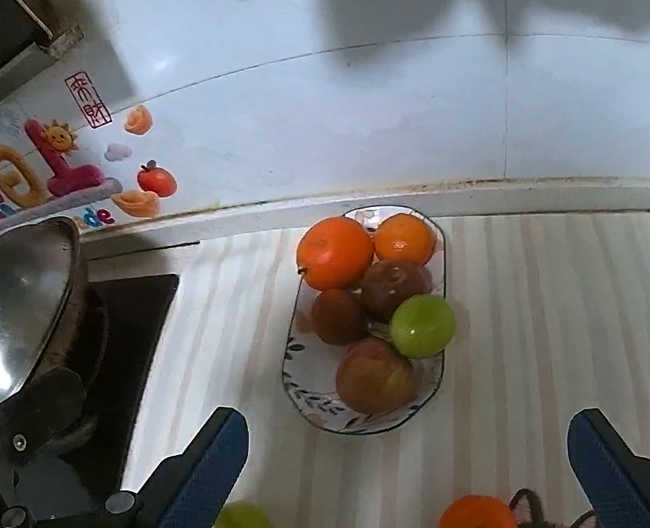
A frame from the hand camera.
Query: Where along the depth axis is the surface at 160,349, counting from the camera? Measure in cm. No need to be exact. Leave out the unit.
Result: 52
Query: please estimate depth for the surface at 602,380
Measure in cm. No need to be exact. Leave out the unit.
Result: 34
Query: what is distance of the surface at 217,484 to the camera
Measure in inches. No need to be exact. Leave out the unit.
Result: 4
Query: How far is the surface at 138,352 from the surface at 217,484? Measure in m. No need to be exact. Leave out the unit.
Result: 0.49
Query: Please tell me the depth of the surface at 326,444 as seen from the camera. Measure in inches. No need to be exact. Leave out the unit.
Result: 15
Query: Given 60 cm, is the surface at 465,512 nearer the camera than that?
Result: Yes.
